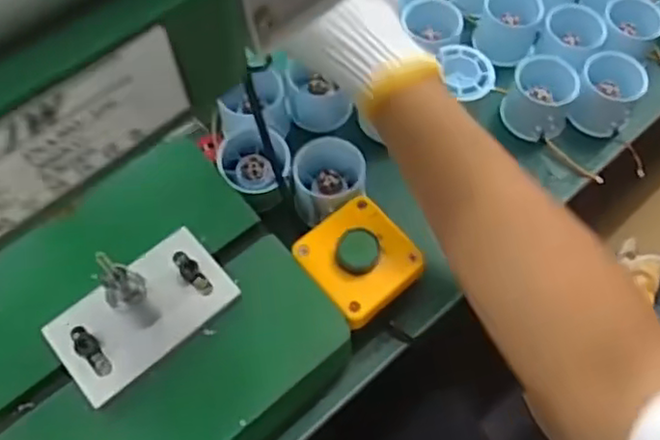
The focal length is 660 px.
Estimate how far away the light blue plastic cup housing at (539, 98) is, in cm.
55.1
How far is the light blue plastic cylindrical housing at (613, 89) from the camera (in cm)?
55.8
